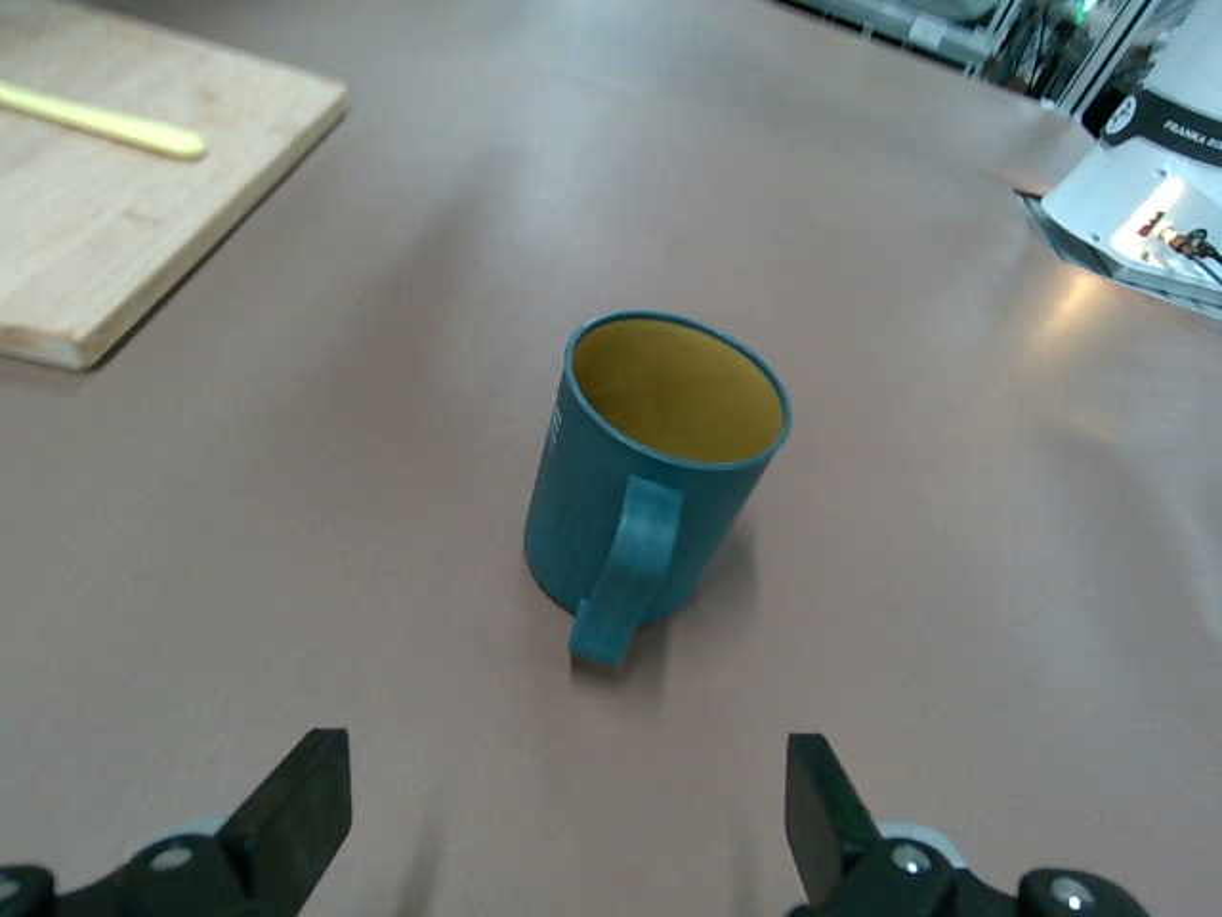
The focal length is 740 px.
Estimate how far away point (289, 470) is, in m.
0.30
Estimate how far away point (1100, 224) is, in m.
0.74
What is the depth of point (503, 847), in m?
0.22
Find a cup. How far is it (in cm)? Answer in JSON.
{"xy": [653, 480], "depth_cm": 22.5}
